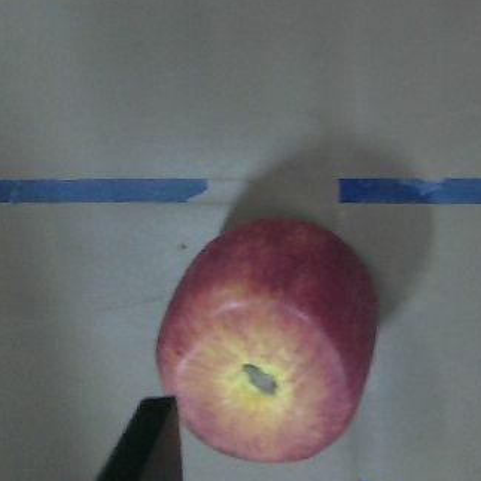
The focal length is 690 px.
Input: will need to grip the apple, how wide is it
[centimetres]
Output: Around 6.7 cm.
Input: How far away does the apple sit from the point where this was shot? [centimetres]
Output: Around 21.3 cm.
